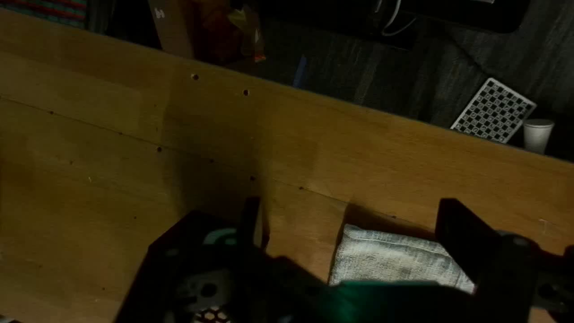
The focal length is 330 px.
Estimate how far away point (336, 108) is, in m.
0.47
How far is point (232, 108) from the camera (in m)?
0.49
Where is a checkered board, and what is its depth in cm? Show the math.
Location: (493, 111)
Endpoints: (471, 99), (515, 133)
Span in pixels = √((515 − 471)² + (133 − 99)²) = 56 px
Real span ≈ 20.3 cm
Distance = focal length × real span ÷ span in pixels = 330 × 20.3 ÷ 56 = 119.6 cm
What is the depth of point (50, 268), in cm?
63.1
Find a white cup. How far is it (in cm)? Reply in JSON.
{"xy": [537, 134], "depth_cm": 112.1}
